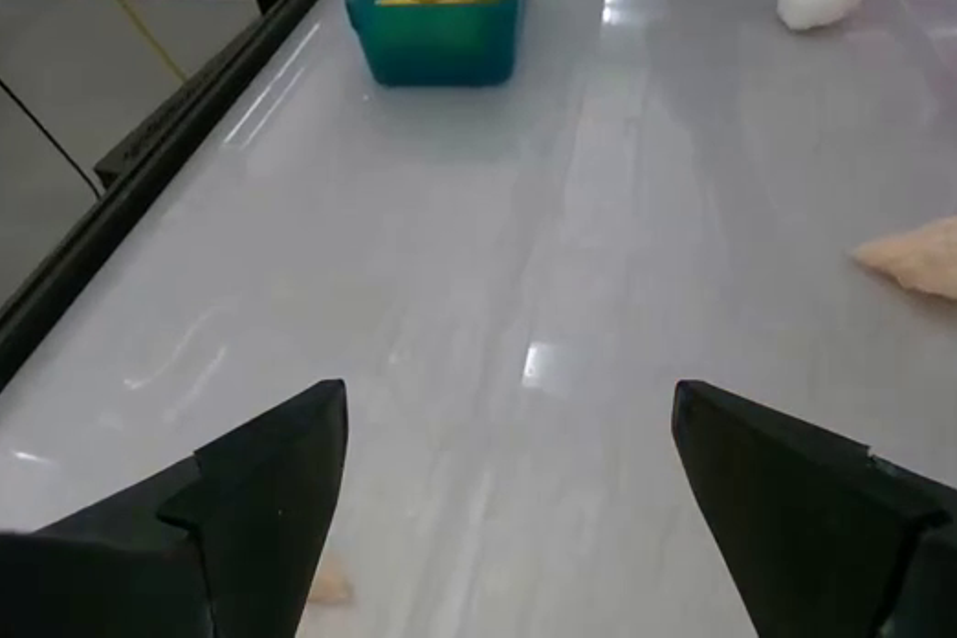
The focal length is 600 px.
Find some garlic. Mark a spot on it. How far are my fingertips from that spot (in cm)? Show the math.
Where the fingertips would meet: at (514, 417), depth ≈ 11.0 cm
Garlic: at (954, 261), depth ≈ 27.4 cm
Forward = object depth − fingertip depth = 27.4 − 11.0 = 16.4 cm
Right of the fingertips ≈ 22.1 cm
Down from the fingertips ≈ -4.4 cm
Distance = √(forward² + right² + down²) = √(16.4² + 22.1² + (-4.4)²) = 27.9 cm
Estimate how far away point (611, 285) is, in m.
0.328
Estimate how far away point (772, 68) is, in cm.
43.5
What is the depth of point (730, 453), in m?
0.088
